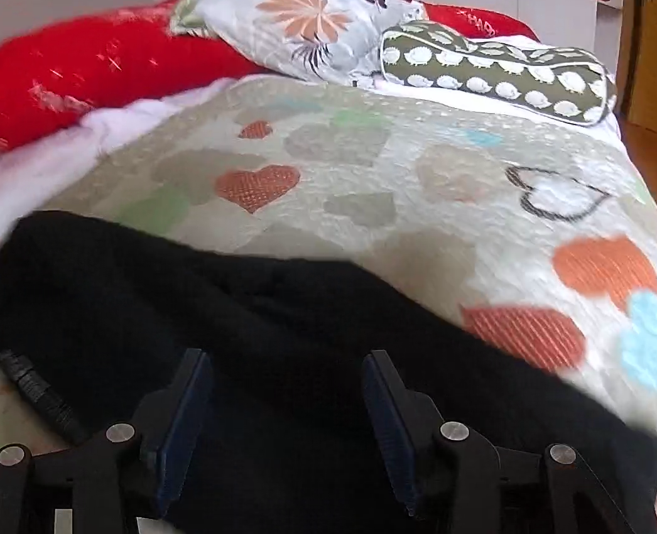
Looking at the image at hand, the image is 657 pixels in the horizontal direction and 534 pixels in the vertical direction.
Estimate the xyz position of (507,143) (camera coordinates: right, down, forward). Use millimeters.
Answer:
(233, -154, 440)

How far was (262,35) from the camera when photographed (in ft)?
1.99

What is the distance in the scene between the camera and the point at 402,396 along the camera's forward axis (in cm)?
9.6

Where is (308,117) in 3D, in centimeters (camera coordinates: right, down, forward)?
(-2.4, -20.1, 49.5)

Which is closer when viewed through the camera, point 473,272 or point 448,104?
point 473,272

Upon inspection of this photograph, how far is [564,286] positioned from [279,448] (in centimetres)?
22.8

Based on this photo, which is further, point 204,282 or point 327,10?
point 327,10

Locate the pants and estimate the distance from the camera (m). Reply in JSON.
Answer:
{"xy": [336, 327], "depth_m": 0.231}

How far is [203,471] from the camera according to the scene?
16.6 cm

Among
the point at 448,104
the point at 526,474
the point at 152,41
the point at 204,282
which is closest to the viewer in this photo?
the point at 526,474

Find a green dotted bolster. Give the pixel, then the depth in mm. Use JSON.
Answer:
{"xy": [494, 76], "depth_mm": 522}

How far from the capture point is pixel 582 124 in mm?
492

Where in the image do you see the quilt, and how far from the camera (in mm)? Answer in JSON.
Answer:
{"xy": [400, 177], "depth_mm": 391}

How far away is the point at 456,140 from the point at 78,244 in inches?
16.85

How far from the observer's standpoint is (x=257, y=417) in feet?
0.62

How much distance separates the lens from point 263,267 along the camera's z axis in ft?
0.88

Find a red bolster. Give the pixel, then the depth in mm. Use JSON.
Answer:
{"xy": [73, 82], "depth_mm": 585}

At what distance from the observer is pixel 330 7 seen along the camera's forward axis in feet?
2.15

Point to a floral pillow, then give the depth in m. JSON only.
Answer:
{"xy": [305, 21], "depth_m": 0.623}

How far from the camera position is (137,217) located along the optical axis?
367 mm

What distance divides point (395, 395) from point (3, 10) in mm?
1794

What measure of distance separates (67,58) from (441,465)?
868mm
